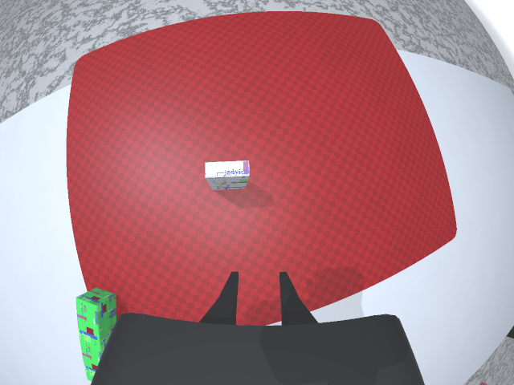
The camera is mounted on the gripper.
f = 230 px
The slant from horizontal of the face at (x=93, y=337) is 0°.
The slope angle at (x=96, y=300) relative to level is 90°.
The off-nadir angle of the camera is 9°.
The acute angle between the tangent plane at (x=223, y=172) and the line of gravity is 88°.
